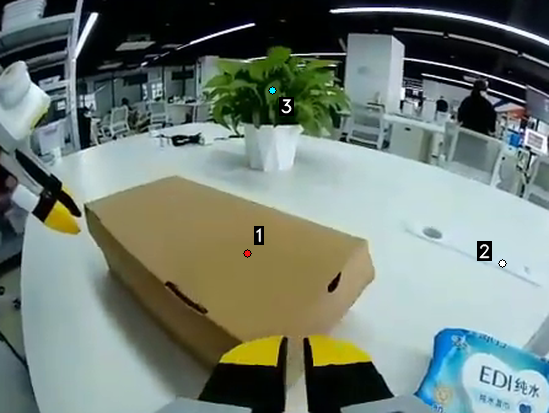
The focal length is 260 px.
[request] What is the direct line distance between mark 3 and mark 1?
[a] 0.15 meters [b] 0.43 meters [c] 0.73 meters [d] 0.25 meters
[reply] b
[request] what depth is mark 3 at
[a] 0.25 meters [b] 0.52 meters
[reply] b
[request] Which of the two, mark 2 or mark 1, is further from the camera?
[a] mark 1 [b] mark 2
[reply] b
